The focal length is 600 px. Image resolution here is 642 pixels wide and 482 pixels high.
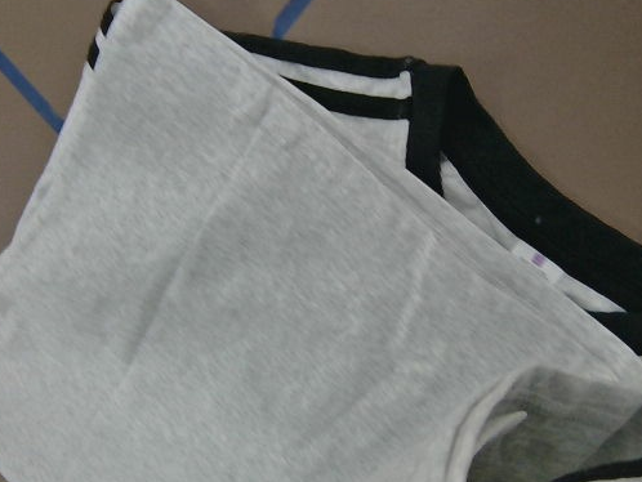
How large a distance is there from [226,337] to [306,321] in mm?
51

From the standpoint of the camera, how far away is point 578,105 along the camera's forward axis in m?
0.27

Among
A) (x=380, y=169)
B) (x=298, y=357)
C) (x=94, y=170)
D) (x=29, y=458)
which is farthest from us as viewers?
(x=29, y=458)

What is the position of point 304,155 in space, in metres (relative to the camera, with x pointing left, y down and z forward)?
(0.008, -0.046, 0.320)

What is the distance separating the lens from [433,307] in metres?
0.30

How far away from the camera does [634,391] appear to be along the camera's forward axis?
0.861 feet

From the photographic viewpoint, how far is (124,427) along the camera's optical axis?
375 millimetres

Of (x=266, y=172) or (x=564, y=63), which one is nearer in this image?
(x=564, y=63)

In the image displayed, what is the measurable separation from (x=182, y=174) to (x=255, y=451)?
0.16 m

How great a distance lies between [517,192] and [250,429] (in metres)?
0.20

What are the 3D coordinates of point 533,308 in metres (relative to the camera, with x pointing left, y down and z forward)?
(-0.102, 0.033, 0.281)

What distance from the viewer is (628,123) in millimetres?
263

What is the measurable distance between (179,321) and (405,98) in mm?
182

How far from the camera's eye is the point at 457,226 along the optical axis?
29.3 centimetres

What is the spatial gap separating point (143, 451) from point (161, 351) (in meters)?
0.07

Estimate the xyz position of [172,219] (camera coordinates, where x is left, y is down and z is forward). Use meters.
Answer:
(0.086, -0.012, 0.352)

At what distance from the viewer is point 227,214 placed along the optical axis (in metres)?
0.34

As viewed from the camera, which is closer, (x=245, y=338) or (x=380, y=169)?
(x=380, y=169)

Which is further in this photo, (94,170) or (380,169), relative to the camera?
(94,170)

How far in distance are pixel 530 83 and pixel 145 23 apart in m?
0.21

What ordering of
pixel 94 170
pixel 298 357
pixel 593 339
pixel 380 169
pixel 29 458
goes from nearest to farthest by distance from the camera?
1. pixel 593 339
2. pixel 380 169
3. pixel 298 357
4. pixel 94 170
5. pixel 29 458

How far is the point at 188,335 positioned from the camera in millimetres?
354

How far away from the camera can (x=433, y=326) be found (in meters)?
0.30
